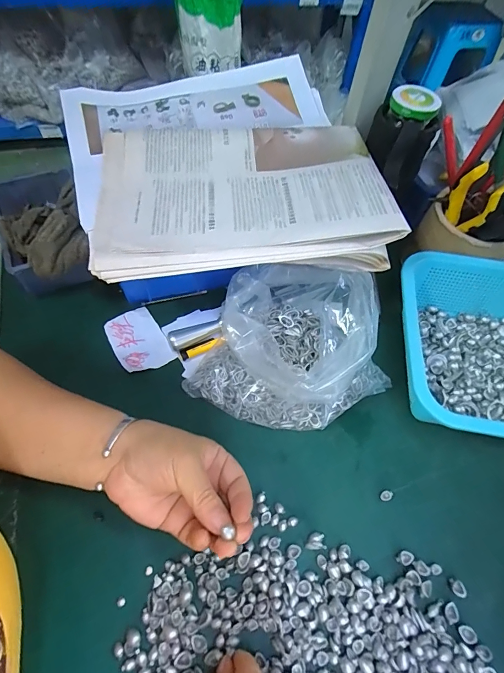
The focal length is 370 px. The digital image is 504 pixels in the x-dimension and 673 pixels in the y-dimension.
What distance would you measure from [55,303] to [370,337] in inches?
13.32

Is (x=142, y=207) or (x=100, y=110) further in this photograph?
(x=100, y=110)

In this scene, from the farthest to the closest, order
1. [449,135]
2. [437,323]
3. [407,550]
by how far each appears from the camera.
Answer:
[437,323], [449,135], [407,550]

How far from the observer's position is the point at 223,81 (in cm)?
45.4

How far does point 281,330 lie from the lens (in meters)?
0.37

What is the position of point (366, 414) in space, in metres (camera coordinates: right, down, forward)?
(0.115, 0.078, 0.370)

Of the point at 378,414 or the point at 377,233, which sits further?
the point at 378,414

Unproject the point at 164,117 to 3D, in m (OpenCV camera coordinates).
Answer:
(-0.104, -0.259, 0.435)

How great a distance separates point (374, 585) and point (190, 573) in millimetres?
147

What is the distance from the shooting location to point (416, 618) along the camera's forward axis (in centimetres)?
28.6

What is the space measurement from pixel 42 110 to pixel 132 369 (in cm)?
199.9

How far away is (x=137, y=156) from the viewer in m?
0.39

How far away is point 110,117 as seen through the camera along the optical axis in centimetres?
42.7

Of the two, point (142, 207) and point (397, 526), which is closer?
point (397, 526)

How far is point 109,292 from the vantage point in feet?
1.40

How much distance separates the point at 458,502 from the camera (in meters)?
0.34

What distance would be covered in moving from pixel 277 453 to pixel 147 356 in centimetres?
16.6

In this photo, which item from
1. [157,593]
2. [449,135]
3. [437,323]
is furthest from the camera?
[437,323]

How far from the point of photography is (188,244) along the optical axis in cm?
32.9

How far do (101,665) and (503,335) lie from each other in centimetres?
48.3

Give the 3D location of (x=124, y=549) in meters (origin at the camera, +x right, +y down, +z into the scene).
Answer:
(-0.104, 0.172, 0.298)

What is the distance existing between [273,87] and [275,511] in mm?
481

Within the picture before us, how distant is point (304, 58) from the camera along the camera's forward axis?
157.6 cm
